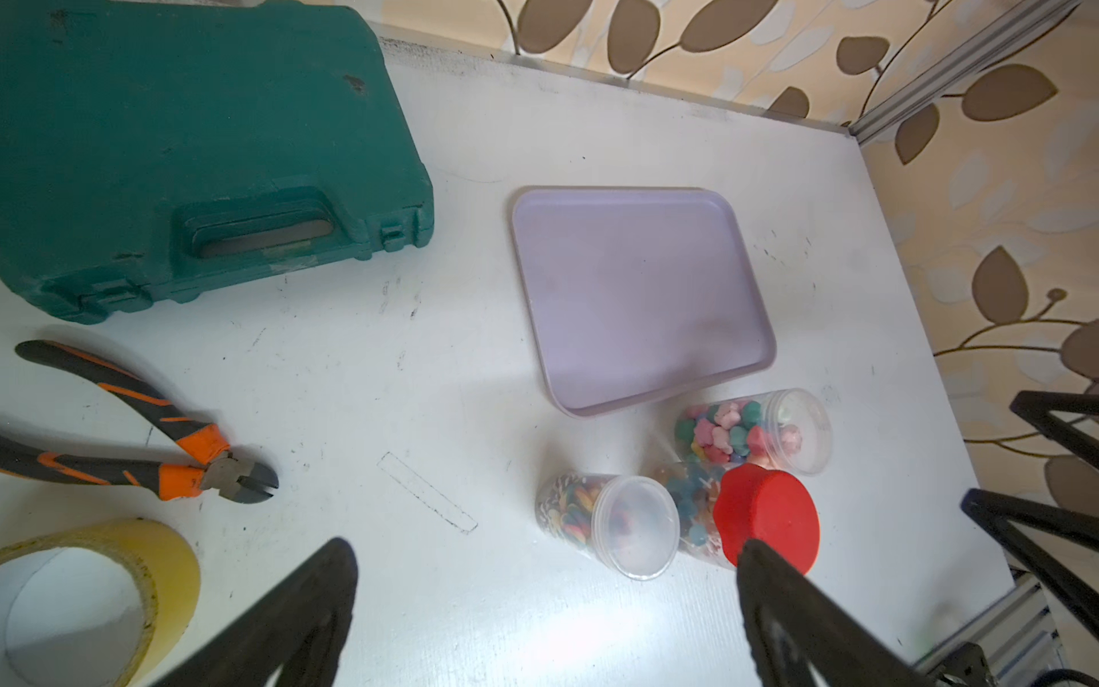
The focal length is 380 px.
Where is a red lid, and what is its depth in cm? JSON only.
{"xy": [765, 506], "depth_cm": 25.4}
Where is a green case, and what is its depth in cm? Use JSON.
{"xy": [208, 149], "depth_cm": 25.0}
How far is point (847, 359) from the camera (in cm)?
53.0
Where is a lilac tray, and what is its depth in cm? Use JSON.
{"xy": [643, 292], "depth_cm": 42.1}
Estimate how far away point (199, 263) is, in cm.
24.8
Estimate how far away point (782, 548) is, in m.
0.25
